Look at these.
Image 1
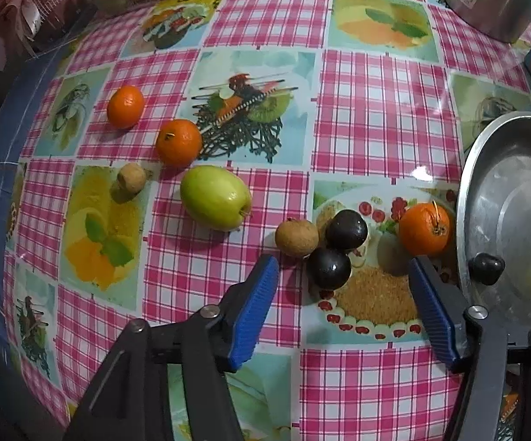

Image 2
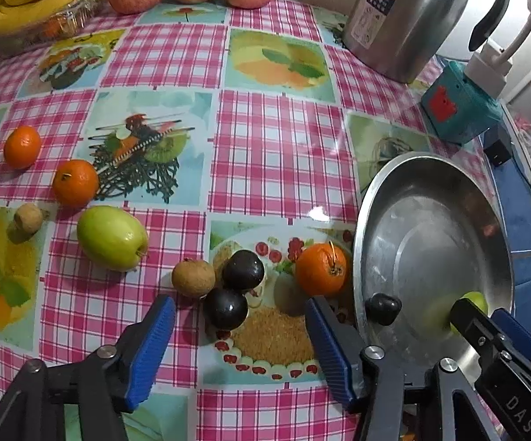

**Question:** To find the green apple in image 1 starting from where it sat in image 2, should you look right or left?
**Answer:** right

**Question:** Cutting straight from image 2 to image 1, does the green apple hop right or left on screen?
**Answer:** right

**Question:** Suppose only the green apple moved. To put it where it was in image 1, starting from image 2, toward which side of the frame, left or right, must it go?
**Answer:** right

